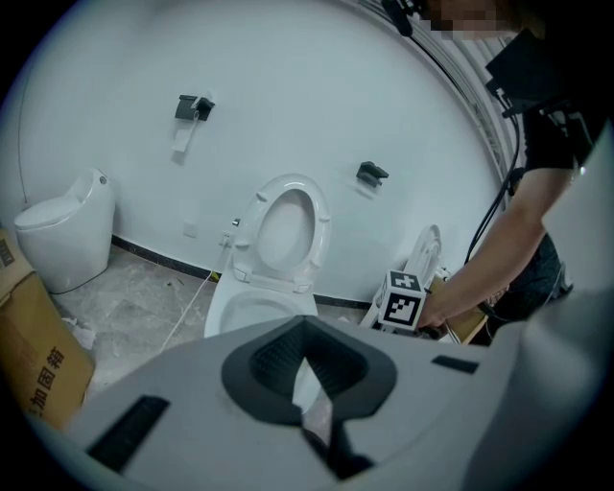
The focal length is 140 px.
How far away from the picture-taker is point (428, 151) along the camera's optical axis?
883 mm

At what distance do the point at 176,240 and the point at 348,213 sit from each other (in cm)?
118.2

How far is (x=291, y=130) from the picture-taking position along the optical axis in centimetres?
69.7

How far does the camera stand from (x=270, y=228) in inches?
22.33

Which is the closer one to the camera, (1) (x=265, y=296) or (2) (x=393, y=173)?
(1) (x=265, y=296)

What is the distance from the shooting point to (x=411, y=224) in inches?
43.27

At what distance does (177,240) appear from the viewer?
30.48 inches

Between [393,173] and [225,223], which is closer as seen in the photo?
[225,223]

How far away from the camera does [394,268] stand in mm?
1236

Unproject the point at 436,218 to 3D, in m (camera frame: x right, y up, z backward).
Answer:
(1.282, 0.271, -1.141)

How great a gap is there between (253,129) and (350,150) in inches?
23.30

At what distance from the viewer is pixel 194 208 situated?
736 millimetres

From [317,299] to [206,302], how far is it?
0.811 metres

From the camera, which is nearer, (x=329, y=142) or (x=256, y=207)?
(x=256, y=207)

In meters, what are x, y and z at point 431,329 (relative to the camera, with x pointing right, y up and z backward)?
(0.234, -0.158, -0.199)

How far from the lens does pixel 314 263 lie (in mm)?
578

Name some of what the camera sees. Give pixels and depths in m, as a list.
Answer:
- toilet (258, 297): 0.526 m

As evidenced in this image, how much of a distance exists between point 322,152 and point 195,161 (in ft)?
2.475
